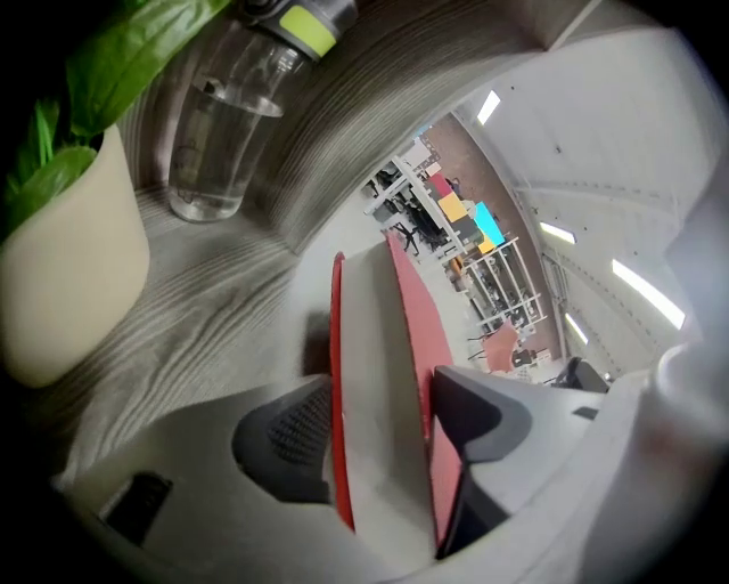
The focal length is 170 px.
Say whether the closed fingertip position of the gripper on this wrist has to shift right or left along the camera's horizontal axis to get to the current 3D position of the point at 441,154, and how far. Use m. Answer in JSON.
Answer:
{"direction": "right", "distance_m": 1.634}

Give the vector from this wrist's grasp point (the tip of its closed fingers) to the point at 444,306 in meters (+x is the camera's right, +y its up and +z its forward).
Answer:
(1.216, -0.255, 2.690)

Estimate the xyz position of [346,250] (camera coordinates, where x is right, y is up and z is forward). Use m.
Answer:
(-0.227, 0.330, 1.463)

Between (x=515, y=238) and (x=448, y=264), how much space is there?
6.338 ft

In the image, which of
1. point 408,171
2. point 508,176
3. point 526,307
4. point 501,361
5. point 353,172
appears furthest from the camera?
point 526,307

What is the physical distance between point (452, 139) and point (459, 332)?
436.4 cm

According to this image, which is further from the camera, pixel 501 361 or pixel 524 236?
pixel 524 236

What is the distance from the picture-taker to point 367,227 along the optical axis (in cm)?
193.9

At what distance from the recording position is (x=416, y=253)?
2640mm

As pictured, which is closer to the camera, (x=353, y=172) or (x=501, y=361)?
(x=353, y=172)

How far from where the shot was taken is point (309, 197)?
0.150 m

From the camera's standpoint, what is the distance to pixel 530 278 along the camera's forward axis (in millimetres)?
4056

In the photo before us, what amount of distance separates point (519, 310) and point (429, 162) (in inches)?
210.62

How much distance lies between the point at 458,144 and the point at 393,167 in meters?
2.683

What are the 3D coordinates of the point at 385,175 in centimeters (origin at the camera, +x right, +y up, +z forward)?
(18.5, 167.4, 227.2)

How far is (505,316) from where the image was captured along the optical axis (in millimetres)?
4604

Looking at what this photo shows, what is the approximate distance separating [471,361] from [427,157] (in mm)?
3166

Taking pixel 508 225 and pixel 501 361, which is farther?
pixel 508 225

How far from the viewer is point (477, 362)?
9.664ft

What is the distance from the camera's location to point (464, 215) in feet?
5.660

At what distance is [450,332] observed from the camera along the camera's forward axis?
2511 millimetres

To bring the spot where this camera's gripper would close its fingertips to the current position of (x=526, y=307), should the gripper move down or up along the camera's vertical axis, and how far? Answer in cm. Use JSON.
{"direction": "down", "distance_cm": 55.5}

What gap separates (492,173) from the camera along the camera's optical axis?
326.6 centimetres

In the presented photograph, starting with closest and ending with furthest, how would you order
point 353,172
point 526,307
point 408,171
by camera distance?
point 353,172, point 408,171, point 526,307

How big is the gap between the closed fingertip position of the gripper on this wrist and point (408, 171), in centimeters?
204.7

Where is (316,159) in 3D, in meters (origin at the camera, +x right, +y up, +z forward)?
(-0.049, 0.112, 0.124)

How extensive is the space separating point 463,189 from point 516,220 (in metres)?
1.730
